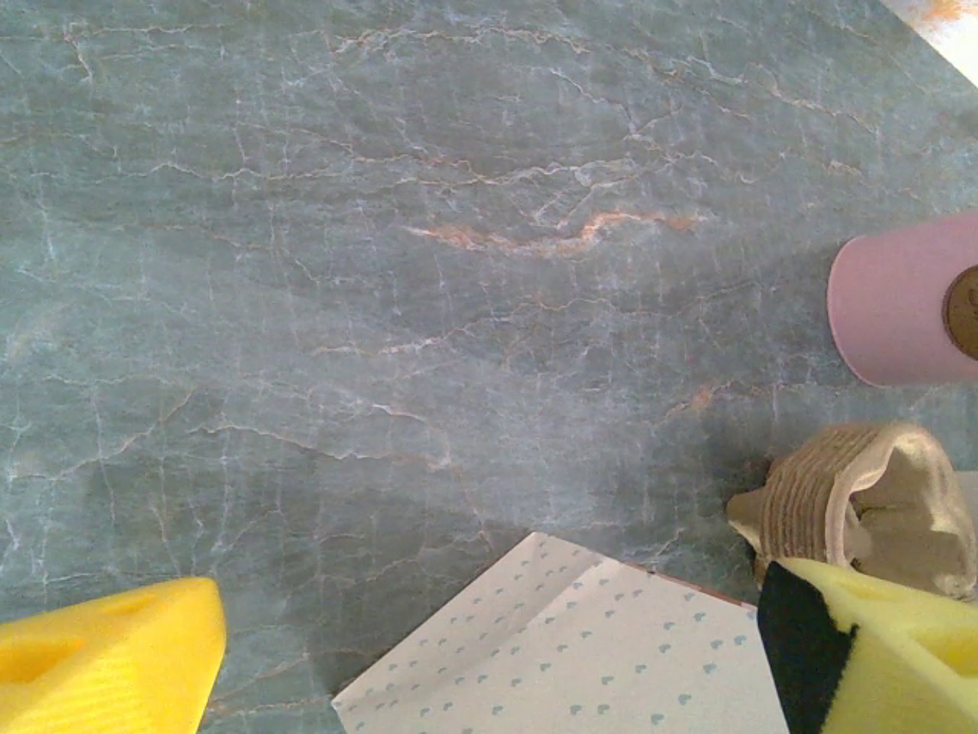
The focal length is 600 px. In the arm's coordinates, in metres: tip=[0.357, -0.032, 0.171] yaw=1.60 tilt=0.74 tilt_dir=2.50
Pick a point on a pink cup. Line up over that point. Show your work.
Pink cup: pixel (891, 279)
Spot straight below the gripper: (291, 498)
Error right in the picture ≈ 0.336 m
Error up in the picture ≈ 0.112 m
Picture right, in the arm's axes = (cos(yaw), sin(yaw)) = (cos(1.60), sin(1.60)) = (-0.029, 1.000)
Picture up, in the arm's axes = (-sin(yaw), cos(yaw)) = (-1.000, -0.029)
Move = error right × picture right + error up × picture up = 0.336 × (-0.029, 1.000) + 0.112 × (-1.000, -0.029) = (-0.122, 0.333) m
Target = tip + move = (0.357, -0.032) + (-0.122, 0.333) = (0.235, 0.301) m
Length of the move = √((-0.122)² + 0.333²) = 0.355 m
Lined up to begin with (within 0.02 m)? 0.355 ≥ 0.02, so no
